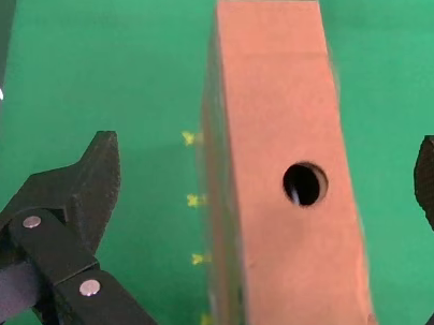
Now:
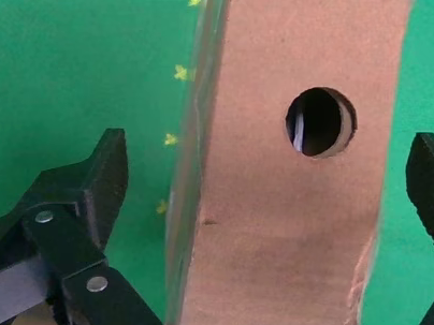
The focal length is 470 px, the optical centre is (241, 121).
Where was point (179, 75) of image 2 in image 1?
[192, 203]
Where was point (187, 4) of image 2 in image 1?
[184, 145]
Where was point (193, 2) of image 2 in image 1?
[189, 141]
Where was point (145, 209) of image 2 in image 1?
out of view
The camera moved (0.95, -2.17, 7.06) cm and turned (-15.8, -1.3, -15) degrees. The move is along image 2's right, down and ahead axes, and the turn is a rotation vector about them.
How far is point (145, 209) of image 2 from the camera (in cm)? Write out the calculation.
Match in image 1: out of view, so can't triangulate
Estimated depth ≈ 37.7 cm
